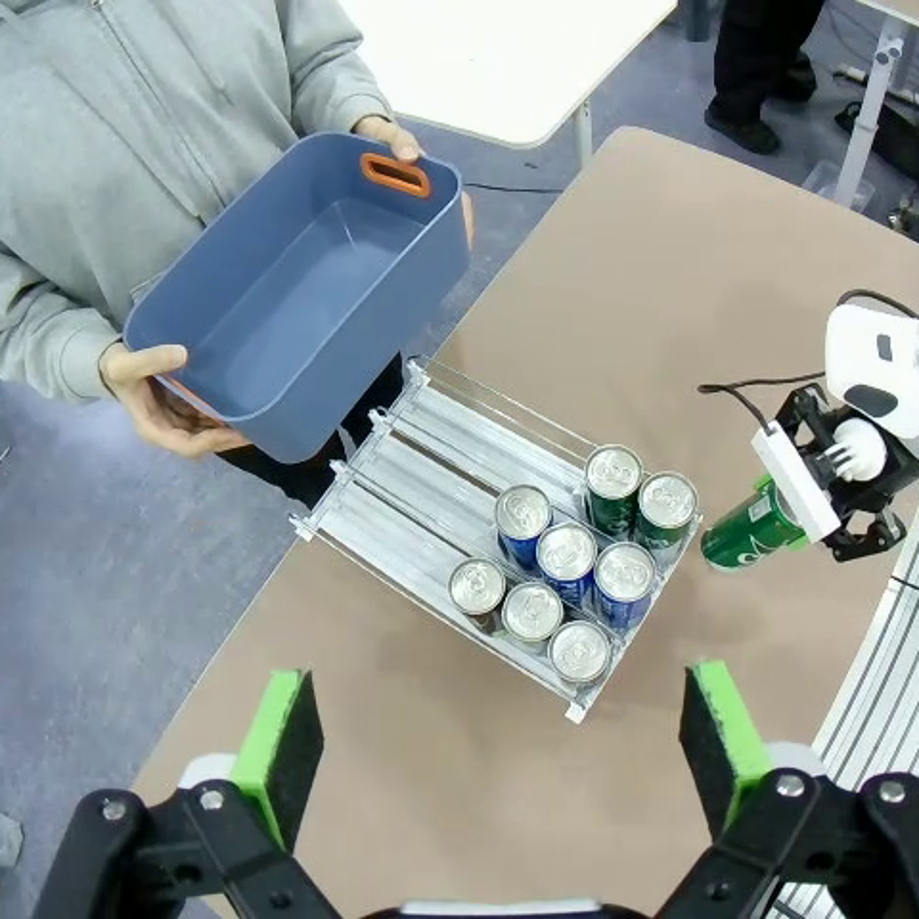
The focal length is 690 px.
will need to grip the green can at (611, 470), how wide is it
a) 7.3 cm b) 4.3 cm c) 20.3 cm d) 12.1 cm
b) 4.3 cm

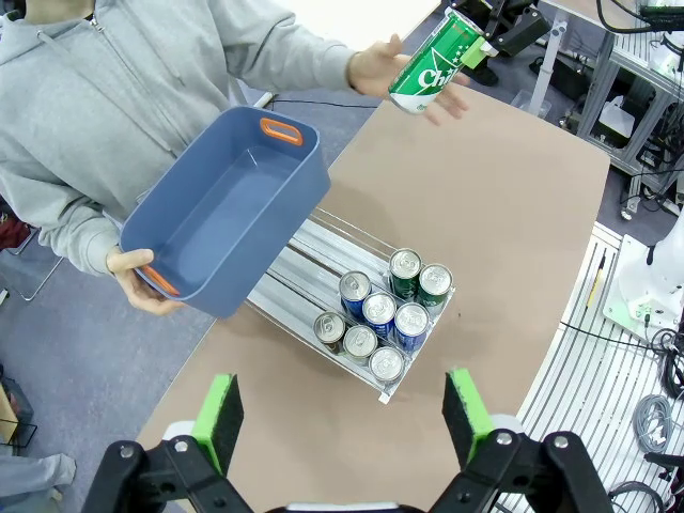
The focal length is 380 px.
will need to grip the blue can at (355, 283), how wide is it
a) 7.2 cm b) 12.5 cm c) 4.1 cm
c) 4.1 cm

